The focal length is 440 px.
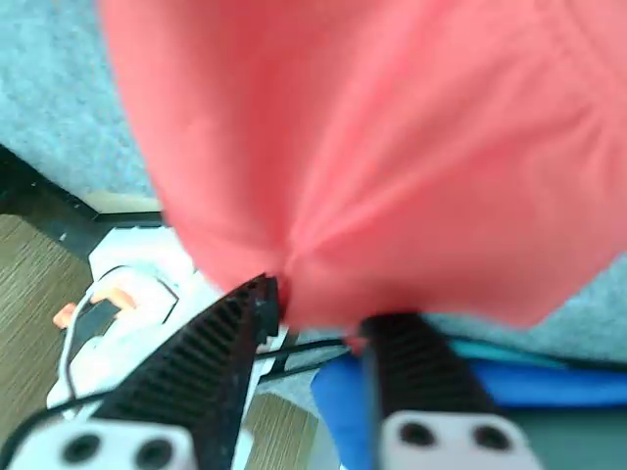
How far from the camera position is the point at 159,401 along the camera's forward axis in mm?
86

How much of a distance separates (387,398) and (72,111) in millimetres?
149

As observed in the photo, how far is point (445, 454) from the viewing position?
7.3 centimetres

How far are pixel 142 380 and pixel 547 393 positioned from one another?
148 millimetres

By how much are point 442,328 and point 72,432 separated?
0.516 ft

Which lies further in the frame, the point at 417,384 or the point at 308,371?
the point at 308,371

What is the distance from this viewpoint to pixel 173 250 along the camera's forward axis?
0.660 feet

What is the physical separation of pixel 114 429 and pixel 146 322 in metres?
0.14

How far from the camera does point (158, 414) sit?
0.272ft

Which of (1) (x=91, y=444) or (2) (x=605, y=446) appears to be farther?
(2) (x=605, y=446)

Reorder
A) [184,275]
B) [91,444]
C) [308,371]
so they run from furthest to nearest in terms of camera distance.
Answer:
[308,371]
[184,275]
[91,444]

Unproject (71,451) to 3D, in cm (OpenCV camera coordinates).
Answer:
(-3.9, 3.7, 7.3)

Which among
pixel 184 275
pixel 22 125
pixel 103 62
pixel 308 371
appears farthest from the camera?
pixel 308 371

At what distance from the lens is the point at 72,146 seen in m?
0.18

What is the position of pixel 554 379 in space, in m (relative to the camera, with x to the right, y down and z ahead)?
(0.094, 0.057, 0.170)

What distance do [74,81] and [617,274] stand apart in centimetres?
19.9

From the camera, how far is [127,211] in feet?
0.65

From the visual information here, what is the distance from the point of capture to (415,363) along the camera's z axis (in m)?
0.09

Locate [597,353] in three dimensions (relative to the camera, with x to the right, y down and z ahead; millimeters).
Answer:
(120, 52, 185)

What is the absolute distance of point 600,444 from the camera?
0.523 feet

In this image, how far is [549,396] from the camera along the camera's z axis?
16.6cm

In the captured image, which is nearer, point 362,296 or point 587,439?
point 362,296

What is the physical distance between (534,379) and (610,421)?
27 millimetres
